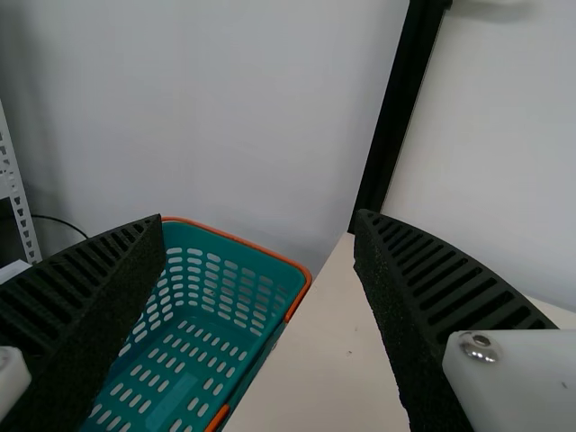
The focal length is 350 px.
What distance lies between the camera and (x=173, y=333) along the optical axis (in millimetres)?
616

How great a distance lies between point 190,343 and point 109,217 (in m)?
0.434

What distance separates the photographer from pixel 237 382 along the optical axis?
33.2 cm

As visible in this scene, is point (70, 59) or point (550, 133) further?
point (70, 59)

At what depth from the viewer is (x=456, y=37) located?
44.1cm

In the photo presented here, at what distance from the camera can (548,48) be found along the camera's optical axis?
1.354ft

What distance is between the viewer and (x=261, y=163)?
0.620m

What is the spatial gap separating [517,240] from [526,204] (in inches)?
2.23

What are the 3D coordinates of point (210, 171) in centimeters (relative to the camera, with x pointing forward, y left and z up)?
(67.4, 15.0, 7.5)

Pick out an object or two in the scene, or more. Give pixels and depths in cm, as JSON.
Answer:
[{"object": "green basket", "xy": [234, 240], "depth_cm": 57.2}]

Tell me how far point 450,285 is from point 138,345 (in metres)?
0.590

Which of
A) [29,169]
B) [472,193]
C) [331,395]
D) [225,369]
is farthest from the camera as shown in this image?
[29,169]

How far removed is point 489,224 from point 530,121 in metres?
0.153

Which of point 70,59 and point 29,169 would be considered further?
point 29,169

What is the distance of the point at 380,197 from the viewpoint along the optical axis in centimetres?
51.4

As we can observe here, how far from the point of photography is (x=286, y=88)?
54.5 centimetres

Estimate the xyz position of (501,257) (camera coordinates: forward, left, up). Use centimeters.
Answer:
(52.6, -32.2, -7.2)

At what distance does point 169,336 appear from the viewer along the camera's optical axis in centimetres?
61.2
